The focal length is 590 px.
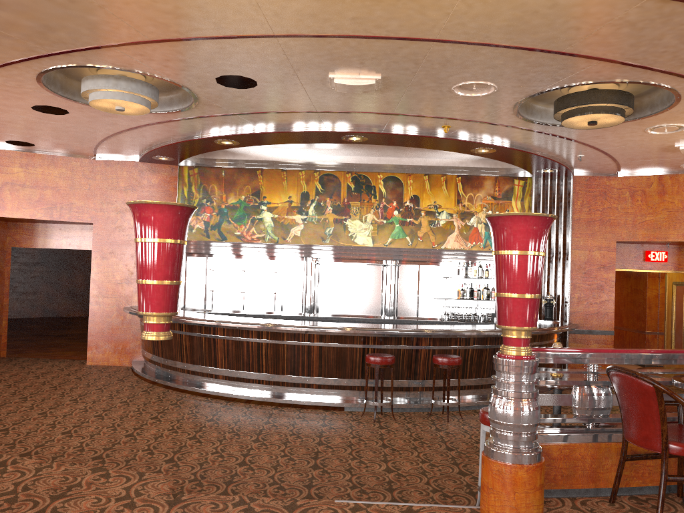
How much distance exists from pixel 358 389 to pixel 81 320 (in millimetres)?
15007

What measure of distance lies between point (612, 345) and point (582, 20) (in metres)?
7.10

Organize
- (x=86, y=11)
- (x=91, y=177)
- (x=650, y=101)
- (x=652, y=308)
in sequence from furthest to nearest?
(x=652, y=308), (x=91, y=177), (x=650, y=101), (x=86, y=11)

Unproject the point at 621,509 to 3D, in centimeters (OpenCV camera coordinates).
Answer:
(158, 138, 335)

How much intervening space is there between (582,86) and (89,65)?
16.5ft

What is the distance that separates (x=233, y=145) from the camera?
8.68m

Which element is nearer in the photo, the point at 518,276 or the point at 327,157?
the point at 518,276

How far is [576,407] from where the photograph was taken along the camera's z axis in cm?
361

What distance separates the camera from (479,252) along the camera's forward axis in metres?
10.4

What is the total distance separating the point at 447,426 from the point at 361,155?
529 centimetres

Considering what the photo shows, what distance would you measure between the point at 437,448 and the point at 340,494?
5.42 ft

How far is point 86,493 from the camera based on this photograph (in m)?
3.29

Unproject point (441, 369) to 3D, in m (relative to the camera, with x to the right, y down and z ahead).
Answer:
(1.30, 1.36, 7.70)

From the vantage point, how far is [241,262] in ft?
35.2

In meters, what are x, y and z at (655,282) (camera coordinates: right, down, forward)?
(6.64, 0.38, 12.54)

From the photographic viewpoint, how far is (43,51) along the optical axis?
17.6 ft

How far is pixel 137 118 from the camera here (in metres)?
7.61

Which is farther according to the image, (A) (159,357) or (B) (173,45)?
(A) (159,357)

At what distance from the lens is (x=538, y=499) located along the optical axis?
3.10 m

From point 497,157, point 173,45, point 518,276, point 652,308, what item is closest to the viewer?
point 518,276

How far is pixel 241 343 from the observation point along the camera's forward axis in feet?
25.6

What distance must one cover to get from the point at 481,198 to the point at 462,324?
7.38 feet

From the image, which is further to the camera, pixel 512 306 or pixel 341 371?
pixel 341 371
